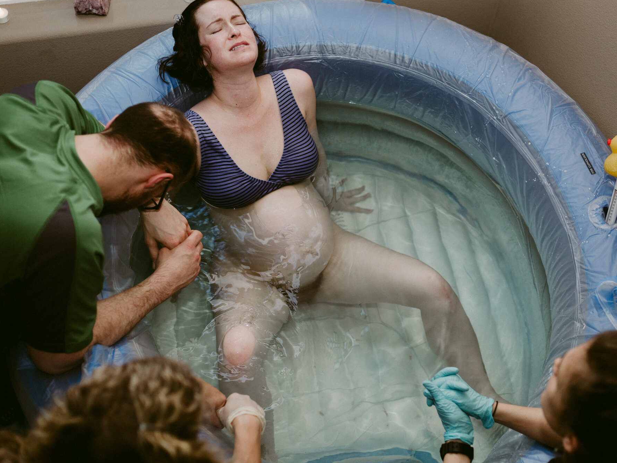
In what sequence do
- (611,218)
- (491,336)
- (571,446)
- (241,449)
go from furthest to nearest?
(491,336)
(611,218)
(241,449)
(571,446)

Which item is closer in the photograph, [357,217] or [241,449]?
[241,449]

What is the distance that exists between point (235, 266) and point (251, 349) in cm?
33

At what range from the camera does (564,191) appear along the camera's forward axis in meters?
1.74

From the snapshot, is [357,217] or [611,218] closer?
[611,218]

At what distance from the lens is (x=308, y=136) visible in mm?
2095

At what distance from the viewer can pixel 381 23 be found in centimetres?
214

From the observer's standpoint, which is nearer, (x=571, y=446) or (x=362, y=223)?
(x=571, y=446)

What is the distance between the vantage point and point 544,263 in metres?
1.83

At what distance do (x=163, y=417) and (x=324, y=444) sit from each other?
1.07 m

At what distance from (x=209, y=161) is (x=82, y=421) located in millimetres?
1254

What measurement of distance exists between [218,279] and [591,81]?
5.25ft

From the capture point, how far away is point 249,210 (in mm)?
1997

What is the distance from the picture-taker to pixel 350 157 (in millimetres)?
2524

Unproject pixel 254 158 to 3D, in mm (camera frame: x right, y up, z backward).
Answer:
(-192, 262, -2030)

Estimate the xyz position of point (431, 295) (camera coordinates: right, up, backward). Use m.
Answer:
(0.42, -0.22, -1.86)

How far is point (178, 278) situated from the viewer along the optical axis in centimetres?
171

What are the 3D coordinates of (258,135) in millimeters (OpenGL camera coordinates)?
(-180, 350, -2060)

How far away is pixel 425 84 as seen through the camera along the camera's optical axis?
213 cm

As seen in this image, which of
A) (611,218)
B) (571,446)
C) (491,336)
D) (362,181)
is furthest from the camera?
(362,181)

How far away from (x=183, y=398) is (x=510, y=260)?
1582mm

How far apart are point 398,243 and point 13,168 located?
1.44 metres

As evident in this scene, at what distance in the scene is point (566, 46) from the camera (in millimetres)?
2254
